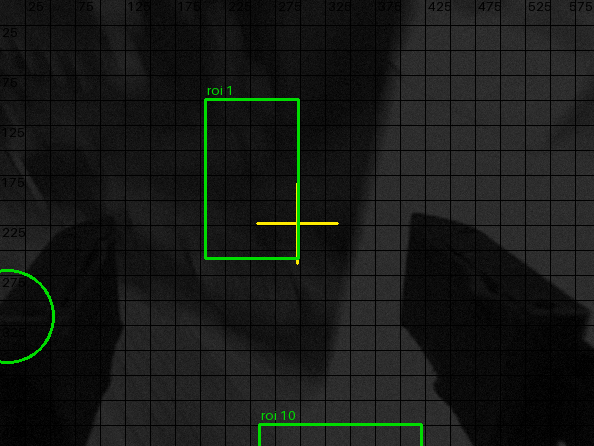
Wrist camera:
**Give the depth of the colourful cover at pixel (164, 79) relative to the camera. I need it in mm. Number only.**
102

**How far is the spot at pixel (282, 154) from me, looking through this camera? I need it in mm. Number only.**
103

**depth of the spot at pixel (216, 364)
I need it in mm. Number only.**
159

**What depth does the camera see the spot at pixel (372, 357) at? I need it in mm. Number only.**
166

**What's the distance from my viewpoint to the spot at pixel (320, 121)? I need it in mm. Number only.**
94

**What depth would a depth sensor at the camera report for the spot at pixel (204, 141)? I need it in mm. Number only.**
109

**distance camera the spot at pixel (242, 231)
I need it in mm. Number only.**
124

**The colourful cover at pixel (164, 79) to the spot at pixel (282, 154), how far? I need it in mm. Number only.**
27

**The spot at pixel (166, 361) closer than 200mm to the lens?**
yes

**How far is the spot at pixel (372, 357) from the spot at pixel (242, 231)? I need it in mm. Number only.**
66

